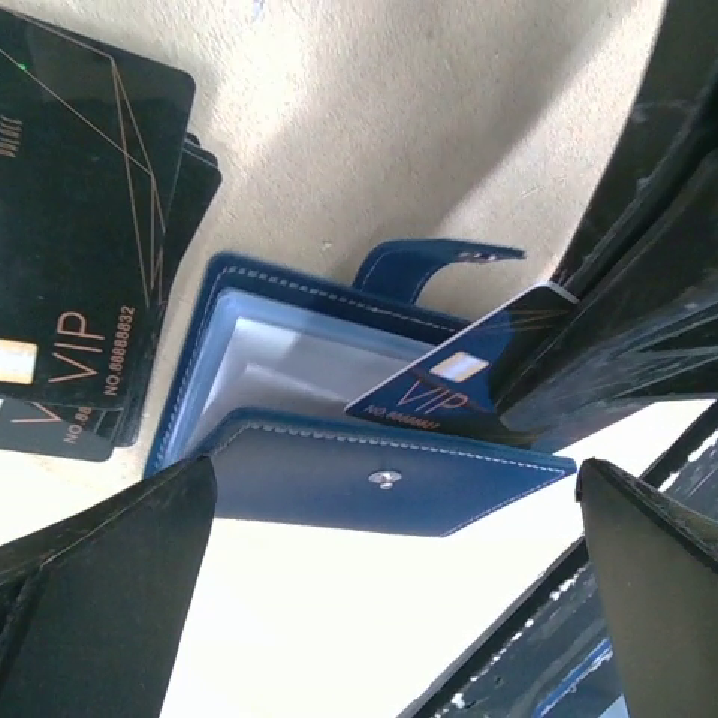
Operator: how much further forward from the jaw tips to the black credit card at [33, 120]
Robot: 48 mm in the pointing direction.
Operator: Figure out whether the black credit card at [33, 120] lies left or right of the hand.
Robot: Left!
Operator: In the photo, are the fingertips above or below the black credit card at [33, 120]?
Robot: In the photo, the fingertips are below the black credit card at [33, 120].
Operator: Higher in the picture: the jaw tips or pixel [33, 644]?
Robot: In the picture, the jaw tips appear higher than pixel [33, 644].
